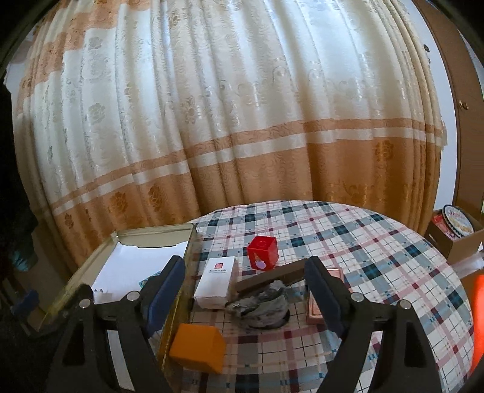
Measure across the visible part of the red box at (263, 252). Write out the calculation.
Actual size ≈ 4.4 cm
Edges: (247, 255), (278, 251)
Apparent size = √((278 − 247)² + (255 − 251)²) = 31 px
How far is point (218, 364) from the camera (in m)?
0.12
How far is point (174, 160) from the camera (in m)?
0.48
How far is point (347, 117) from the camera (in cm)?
45.4
